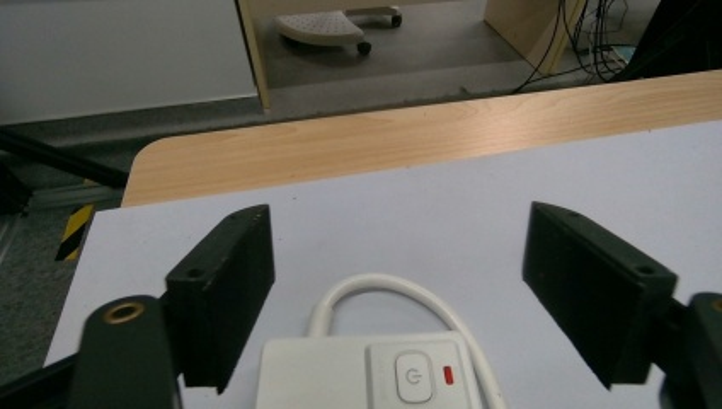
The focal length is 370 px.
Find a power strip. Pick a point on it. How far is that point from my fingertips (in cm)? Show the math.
Where the fingertips would meet: pixel (392, 229), depth ≈ 11.4 cm
Power strip: pixel (397, 370), depth ≈ 14.5 cm
Ahead = object depth - fingertip depth = 14.5 - 11.4 = 3.1 cm
Right of the fingertips ≈ 0.5 cm
Down from the fingertips ≈ 5.8 cm
Straight-line distance = √(ahead² + right² + down²) = √(3.1² + 0.5² + 5.8²) = 6.6 cm
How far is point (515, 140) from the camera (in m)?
0.319
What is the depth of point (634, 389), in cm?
16.8
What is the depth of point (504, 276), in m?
0.206
